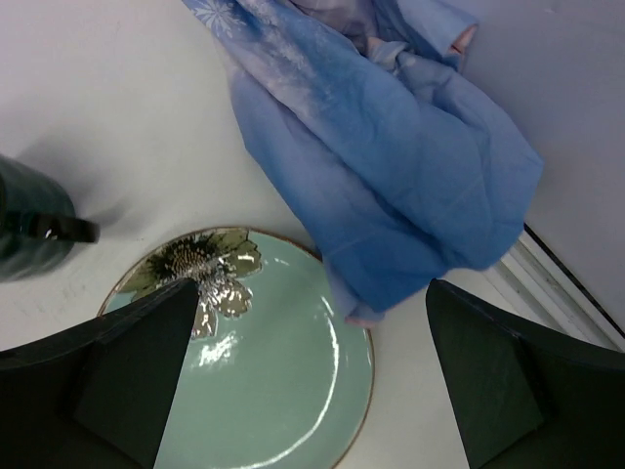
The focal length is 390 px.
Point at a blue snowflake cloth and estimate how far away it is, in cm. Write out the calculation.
Position in the image: (391, 166)
Edge pixels: (263, 168), (461, 75)
Size in the image = sqrt((461 - 263)^2 + (168 - 75)^2) = 219 px
Actual size ≈ 15.4 cm
Distance = focal length * actual size / size in the image = 390 * 15.4 / 219 = 27.4 cm
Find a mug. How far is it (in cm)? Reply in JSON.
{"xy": [29, 231], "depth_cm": 21.8}
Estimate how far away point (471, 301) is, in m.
0.11
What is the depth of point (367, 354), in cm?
27.5
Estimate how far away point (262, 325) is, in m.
0.28
